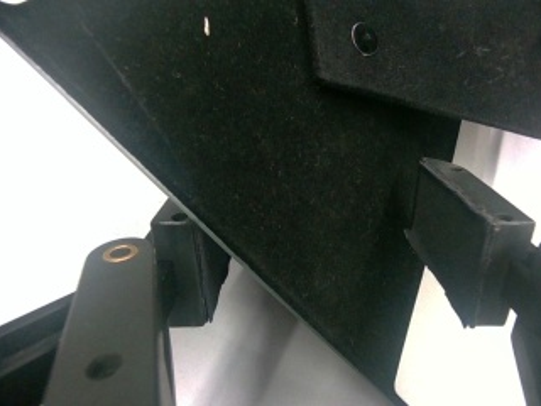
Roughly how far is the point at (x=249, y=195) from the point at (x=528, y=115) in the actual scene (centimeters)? about 11cm
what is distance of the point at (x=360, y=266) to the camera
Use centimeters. about 10cm
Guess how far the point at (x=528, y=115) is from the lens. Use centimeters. about 12cm
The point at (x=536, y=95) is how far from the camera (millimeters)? about 122mm
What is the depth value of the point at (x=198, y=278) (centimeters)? about 8cm
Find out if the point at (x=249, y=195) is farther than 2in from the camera yes
